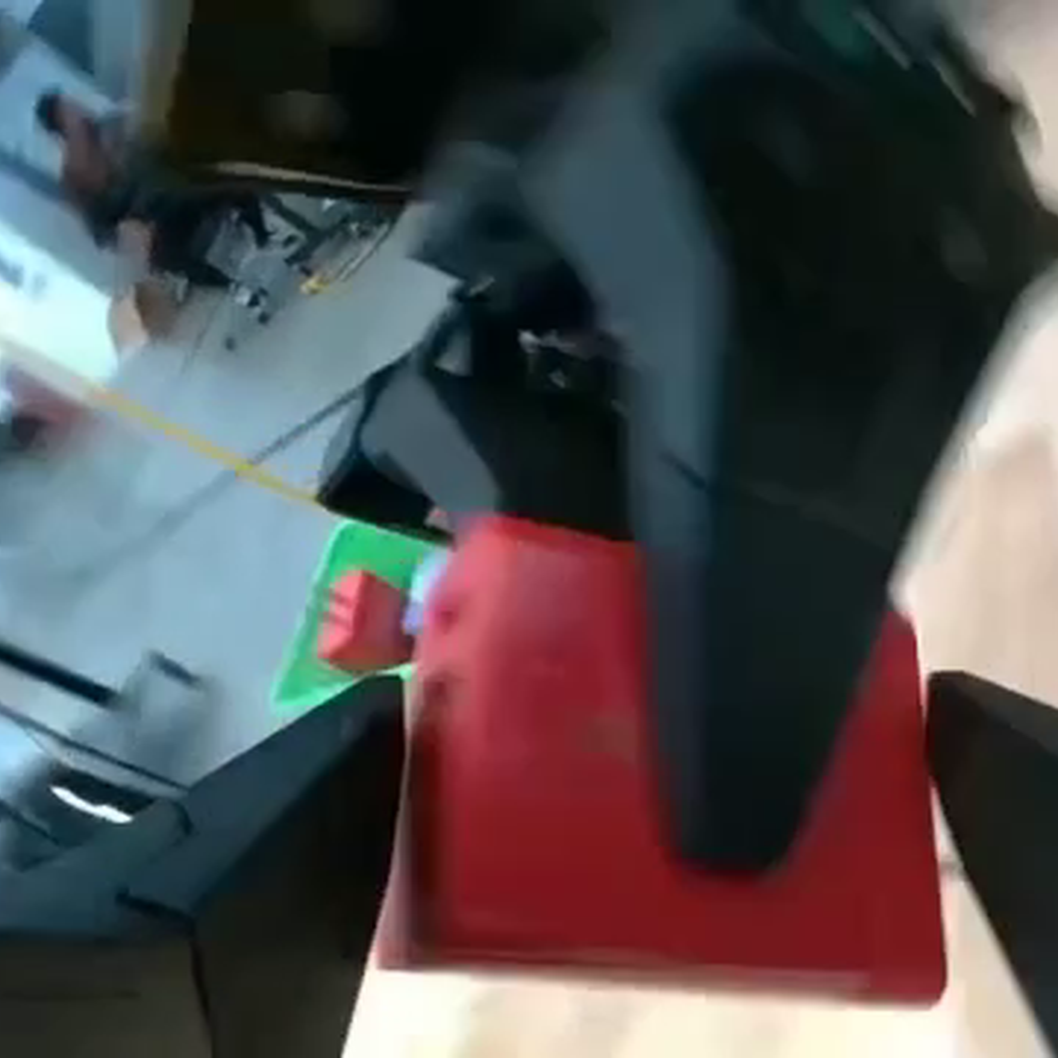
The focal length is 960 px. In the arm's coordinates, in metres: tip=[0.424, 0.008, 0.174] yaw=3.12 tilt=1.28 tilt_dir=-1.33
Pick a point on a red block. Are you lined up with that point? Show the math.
Red block: at (568, 853)
Going straight down, the gripper lands at: (660, 705)
Gap right in the image ≈ -0.007 m
Gap up in the image ≈ -0.019 m
Image right, in the arm's axes = (cos(yaw), sin(yaw)) = (cos(3.12), sin(3.12)) = (-1.000, 0.022)
Image up, in the arm's axes = (-sin(yaw), cos(yaw)) = (-0.022, -1.000)
Move = gap right · image right + gap up · image up = -0.007 · (-1.000, 0.022) + (-0.019) · (-0.022, -1.000) = (0.007, 0.019) m
New position = tip + move = (0.424, 0.008) + (0.007, 0.019) = (0.431, 0.027) m
Distance to move = √(0.007² + 0.019²) = 0.02025 m
Lined up (within 0.02 m)? 0.02025 ≥ 0.02, so no
